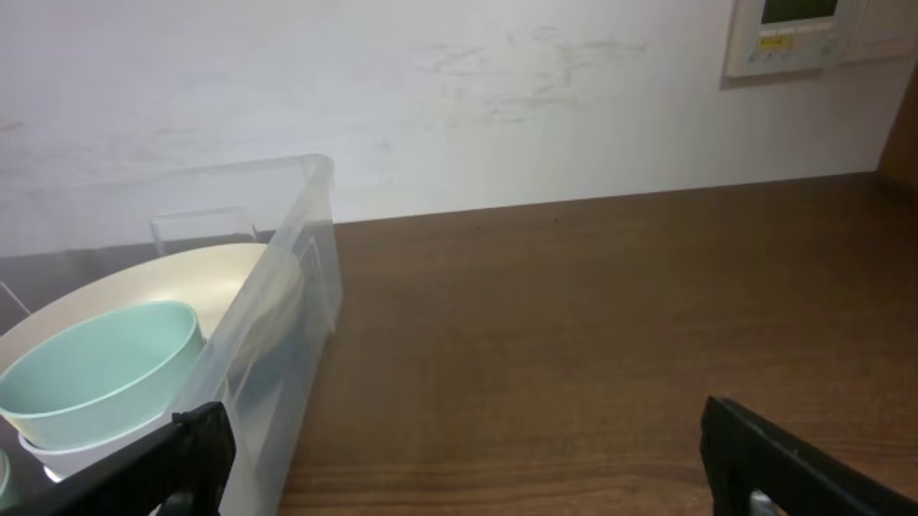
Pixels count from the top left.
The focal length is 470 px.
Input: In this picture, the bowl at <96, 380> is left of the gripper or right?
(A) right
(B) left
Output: (B)
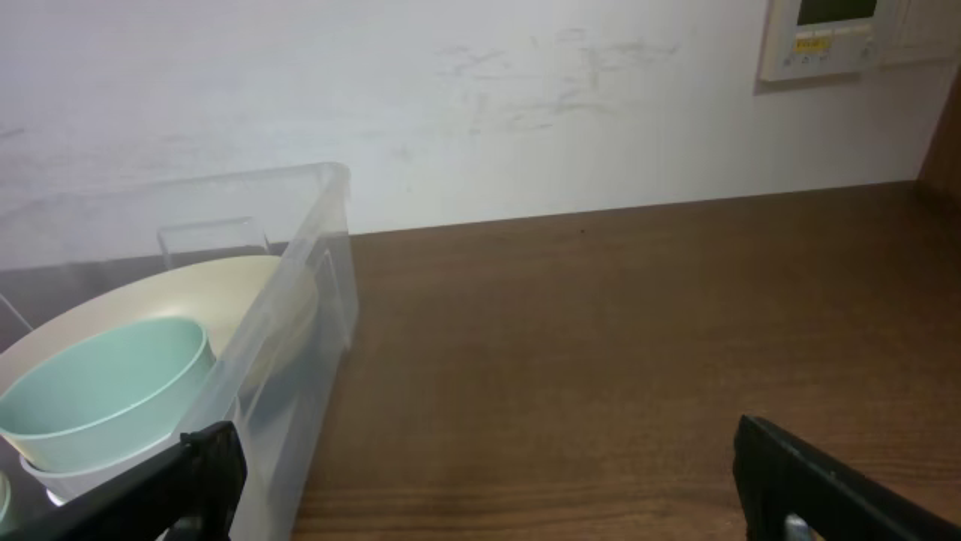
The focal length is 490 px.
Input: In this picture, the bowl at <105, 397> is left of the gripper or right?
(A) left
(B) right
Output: (A)
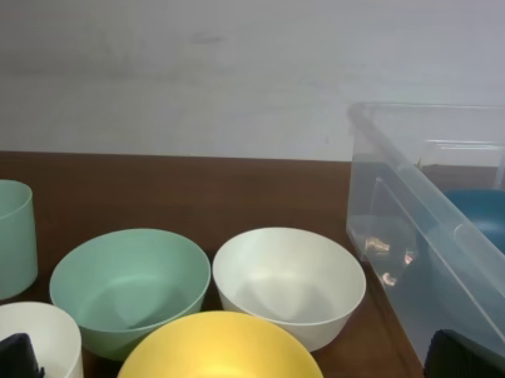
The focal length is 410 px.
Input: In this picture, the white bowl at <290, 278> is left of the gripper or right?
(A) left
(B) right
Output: (B)
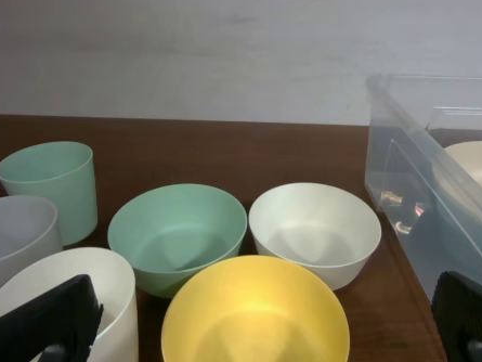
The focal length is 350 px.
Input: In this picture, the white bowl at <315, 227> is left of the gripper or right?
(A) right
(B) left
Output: (A)
